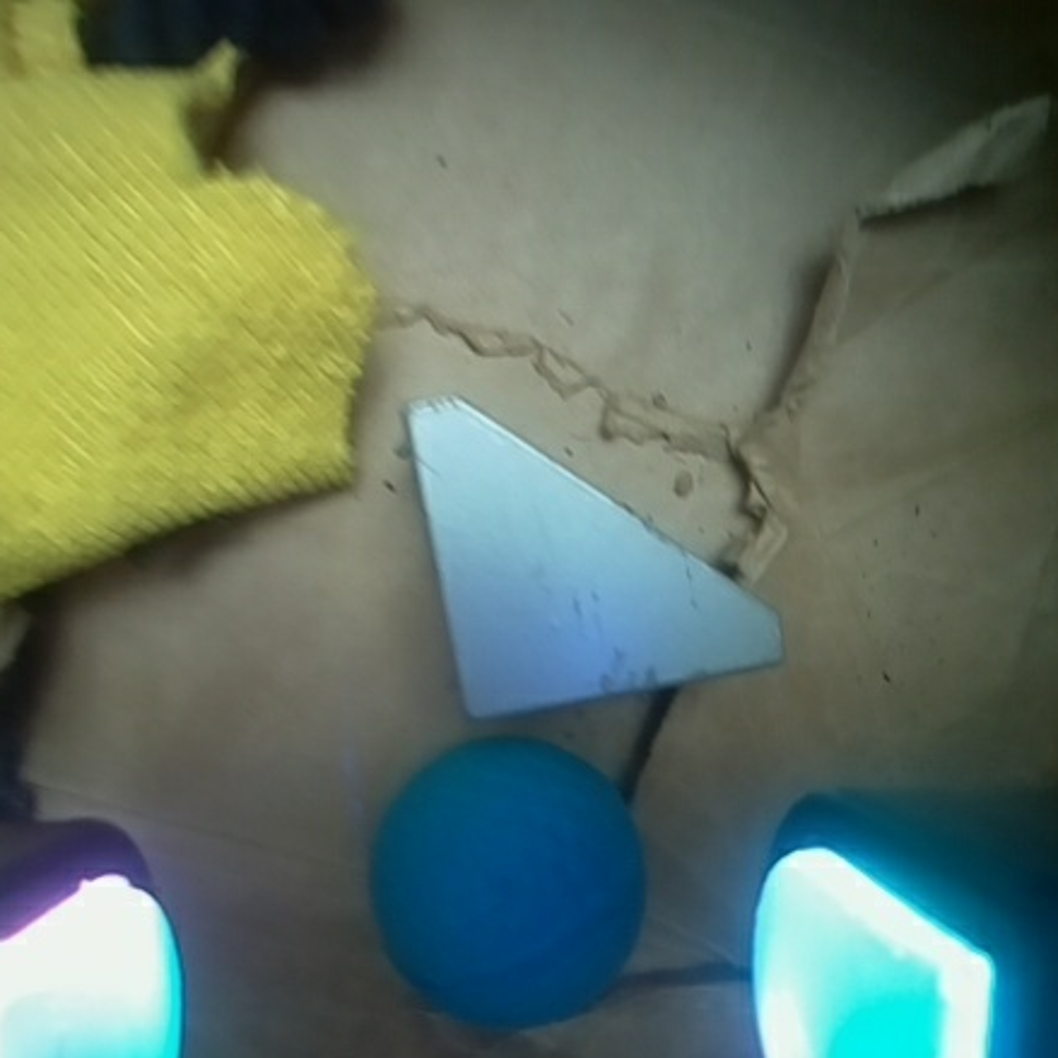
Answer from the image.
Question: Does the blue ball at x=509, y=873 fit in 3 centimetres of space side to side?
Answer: no

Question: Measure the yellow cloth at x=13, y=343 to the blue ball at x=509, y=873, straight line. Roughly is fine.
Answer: approx. 10 centimetres

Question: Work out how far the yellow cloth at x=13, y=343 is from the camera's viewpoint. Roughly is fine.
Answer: approx. 10 centimetres

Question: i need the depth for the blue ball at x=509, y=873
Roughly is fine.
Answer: approx. 11 centimetres

